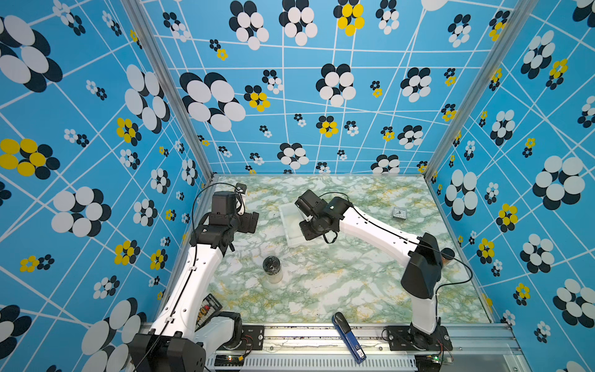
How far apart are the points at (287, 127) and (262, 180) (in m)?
0.32
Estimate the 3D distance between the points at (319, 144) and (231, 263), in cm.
67.4
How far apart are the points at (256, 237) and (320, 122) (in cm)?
58.9
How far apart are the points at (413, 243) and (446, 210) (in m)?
0.78
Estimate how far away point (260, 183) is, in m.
1.20
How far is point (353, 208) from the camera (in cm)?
58.0
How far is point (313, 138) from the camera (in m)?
1.10
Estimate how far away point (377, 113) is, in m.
0.99
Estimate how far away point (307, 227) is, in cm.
74.7
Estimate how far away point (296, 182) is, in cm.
119.9
